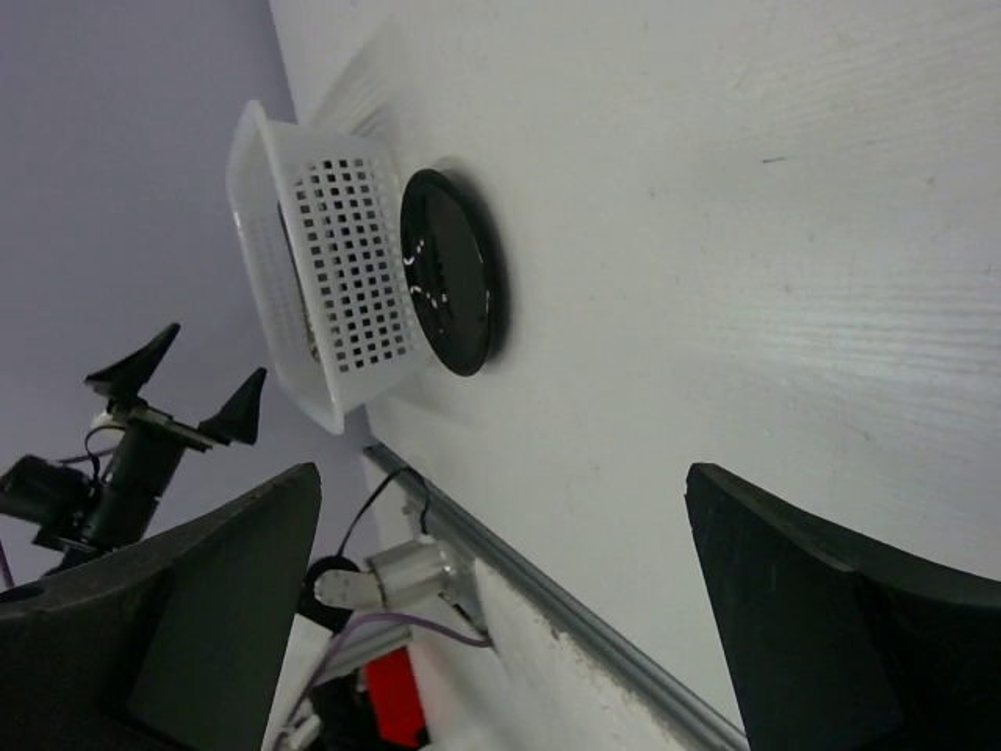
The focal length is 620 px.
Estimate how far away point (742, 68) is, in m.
0.210
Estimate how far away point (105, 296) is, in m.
0.754
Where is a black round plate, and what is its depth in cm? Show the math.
Location: (455, 276)
Edge pixels: (419, 171), (474, 373)
Size in pixels = √((474 − 419)² + (373 − 171)²) = 209 px
True size ≈ 14.8 cm
Depth = focal length × true size / size in pixels = 620 × 14.8 / 209 = 43.9 cm
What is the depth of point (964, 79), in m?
0.156
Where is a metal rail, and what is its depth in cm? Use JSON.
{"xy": [548, 604], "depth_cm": 48.2}
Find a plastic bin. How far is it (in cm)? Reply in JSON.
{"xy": [337, 265], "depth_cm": 47.8}
